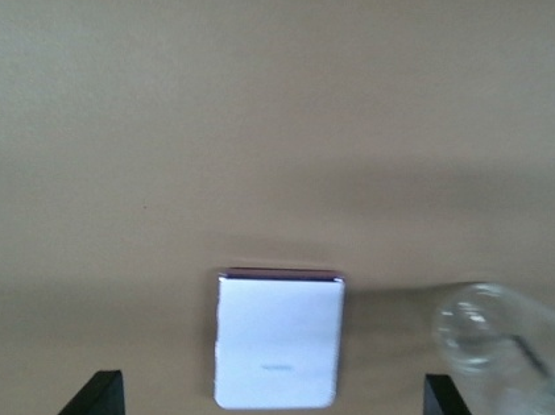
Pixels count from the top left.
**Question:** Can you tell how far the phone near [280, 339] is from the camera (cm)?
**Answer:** 31.5 cm

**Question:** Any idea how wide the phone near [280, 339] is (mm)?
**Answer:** 77 mm

